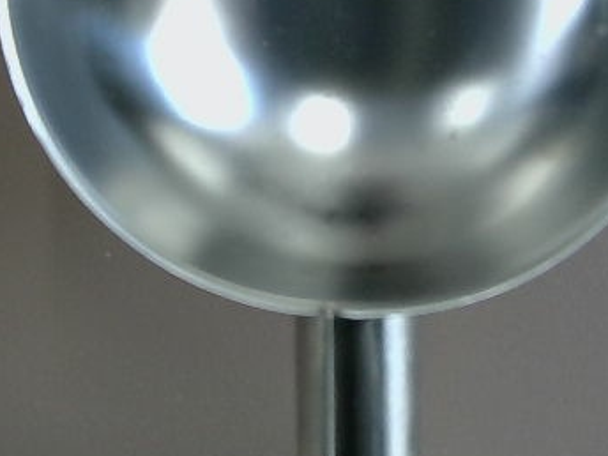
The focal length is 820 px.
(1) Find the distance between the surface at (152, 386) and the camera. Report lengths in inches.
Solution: 8.5in.
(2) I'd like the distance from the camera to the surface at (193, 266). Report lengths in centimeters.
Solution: 12.0cm.
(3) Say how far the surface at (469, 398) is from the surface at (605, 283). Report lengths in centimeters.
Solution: 4.5cm.
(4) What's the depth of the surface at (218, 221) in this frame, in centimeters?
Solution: 12.3cm.
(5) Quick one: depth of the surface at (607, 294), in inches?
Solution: 8.2in.
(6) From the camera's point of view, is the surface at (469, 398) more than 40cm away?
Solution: No.
